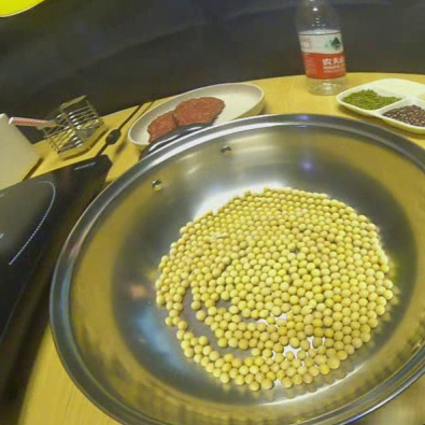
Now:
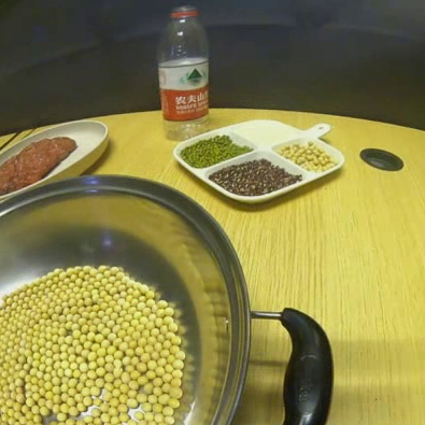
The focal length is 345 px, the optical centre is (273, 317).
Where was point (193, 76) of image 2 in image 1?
[334, 43]
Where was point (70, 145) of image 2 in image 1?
[219, 103]
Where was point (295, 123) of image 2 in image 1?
[419, 80]
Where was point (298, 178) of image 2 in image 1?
out of view
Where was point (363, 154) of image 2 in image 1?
out of view
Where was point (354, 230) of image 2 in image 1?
out of view
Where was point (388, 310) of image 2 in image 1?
out of view
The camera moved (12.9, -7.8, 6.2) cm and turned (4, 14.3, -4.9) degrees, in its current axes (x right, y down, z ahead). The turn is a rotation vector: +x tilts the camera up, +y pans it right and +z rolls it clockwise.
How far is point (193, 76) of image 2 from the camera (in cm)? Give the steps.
Same point in image 1: (334, 43)
Lens distortion: too large to triangulate
Depth ≈ 31.0 cm
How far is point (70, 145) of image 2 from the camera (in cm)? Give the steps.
Same point in image 1: (219, 103)
Lens distortion: too large to triangulate
Depth ≈ 36.9 cm
